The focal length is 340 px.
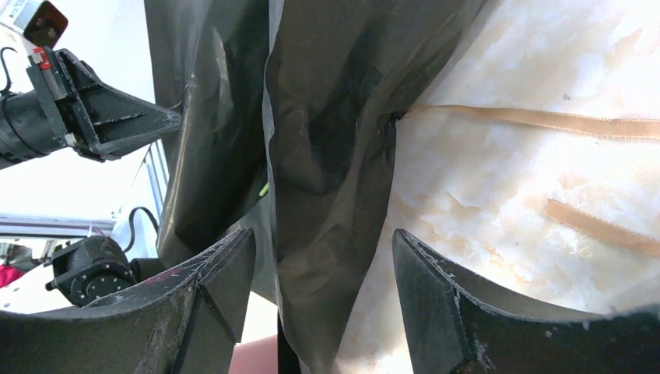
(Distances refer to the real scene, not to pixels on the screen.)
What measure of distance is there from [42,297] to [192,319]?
0.43 m

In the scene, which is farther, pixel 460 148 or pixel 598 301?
pixel 460 148

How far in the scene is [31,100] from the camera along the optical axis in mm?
303

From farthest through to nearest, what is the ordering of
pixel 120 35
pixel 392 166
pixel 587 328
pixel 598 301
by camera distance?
1. pixel 120 35
2. pixel 392 166
3. pixel 598 301
4. pixel 587 328

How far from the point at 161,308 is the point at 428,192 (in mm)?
218

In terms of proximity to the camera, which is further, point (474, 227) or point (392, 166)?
point (392, 166)

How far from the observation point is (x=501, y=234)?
8.52 inches

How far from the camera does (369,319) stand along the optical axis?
0.910 feet

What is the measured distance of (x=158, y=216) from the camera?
0.60 meters

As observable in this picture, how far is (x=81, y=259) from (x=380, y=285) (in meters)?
0.37

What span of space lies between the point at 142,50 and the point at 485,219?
0.58m

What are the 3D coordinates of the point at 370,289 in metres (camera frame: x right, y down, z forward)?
(0.033, 0.083, 0.280)

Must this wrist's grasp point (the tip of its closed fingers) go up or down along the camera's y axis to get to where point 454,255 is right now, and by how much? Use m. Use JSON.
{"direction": "down", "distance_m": 0.026}

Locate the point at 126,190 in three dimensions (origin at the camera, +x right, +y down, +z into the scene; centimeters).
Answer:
(-44.7, 0.3, 73.1)

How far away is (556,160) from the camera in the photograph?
201mm

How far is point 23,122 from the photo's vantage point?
0.30 m

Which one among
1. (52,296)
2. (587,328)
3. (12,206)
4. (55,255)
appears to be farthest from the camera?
(12,206)

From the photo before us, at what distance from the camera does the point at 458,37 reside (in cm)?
23.4

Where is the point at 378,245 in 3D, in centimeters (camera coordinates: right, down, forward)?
(4.0, 4.7, 28.0)

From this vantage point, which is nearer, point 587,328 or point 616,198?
point 587,328

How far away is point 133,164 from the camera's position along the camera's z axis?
694 millimetres

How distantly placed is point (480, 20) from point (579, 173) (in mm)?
129

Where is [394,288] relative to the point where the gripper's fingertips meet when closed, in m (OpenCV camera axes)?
(0.055, 0.058, 0.115)

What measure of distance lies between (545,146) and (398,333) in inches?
6.58

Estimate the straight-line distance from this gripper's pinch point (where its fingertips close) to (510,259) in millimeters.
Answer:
135

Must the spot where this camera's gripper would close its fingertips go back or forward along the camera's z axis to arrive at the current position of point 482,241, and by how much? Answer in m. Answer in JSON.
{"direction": "forward", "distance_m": 0.075}

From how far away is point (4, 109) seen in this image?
0.30 metres
